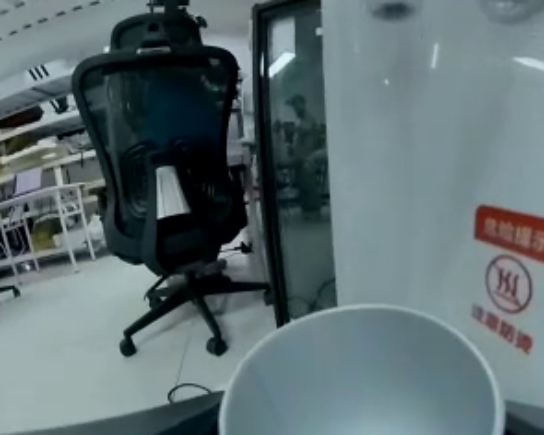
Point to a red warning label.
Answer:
(522, 258)

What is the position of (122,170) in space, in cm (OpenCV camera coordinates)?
(-47.8, -15.4, 90.8)

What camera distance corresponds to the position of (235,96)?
0.964 m

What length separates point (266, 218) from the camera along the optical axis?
2.587 ft

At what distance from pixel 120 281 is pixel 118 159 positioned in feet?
3.925

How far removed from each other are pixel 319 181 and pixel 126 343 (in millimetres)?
924

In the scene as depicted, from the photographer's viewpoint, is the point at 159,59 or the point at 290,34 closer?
the point at 290,34

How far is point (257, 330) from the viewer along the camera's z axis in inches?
41.31

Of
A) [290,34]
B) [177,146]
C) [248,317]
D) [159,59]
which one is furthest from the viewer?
[248,317]

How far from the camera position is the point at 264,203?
78.1cm

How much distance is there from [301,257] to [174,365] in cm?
59.0

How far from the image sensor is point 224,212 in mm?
1031

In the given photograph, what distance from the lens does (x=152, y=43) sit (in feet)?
2.570

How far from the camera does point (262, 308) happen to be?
1.224 metres

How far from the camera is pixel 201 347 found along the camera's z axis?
98.6cm

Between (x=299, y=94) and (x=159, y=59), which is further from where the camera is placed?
(x=159, y=59)

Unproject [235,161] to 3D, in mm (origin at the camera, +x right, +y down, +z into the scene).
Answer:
(-161, -241, 1251)

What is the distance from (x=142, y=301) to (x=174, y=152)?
904 millimetres
